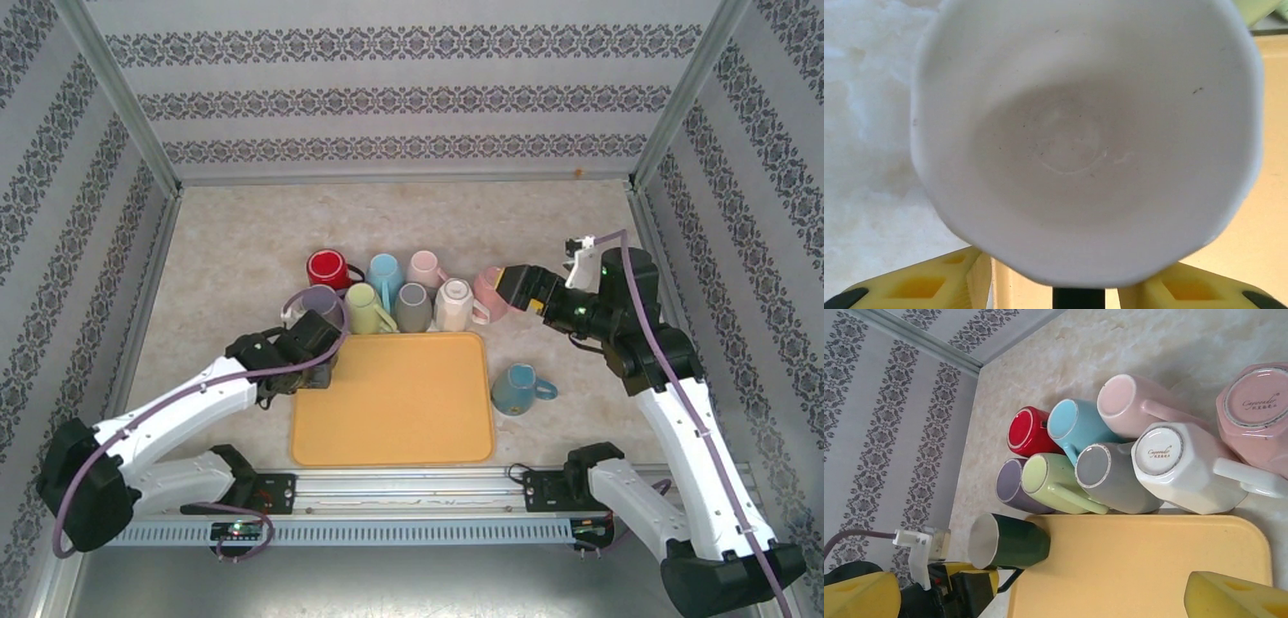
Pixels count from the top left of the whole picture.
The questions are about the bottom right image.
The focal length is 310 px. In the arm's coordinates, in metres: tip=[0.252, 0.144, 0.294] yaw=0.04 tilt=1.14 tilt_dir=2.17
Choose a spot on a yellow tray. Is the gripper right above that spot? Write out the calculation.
Yellow tray: at (1141, 593)
Spot straight below the gripper: (1285, 600)
Error right in the image ≈ -0.139 m
Error up in the image ≈ 0.013 m
Image right, in the arm's axes = (cos(yaw), sin(yaw)) = (cos(0.04), sin(0.04)) = (0.999, 0.040)
Image up, in the arm's axes = (-sin(yaw), cos(yaw)) = (-0.040, 0.999)
Move = error right · image right + error up · image up = -0.139 · (0.999, 0.040) + 0.013 · (-0.040, 0.999) = (-0.139, 0.007) m
Goal = tip + move = (0.252, 0.144) + (-0.139, 0.007) = (0.113, 0.151) m
Distance to move = √((-0.139)² + 0.007²) = 0.139 m
Lined up (within 0.02 m)? 0.139 ≥ 0.02, so no
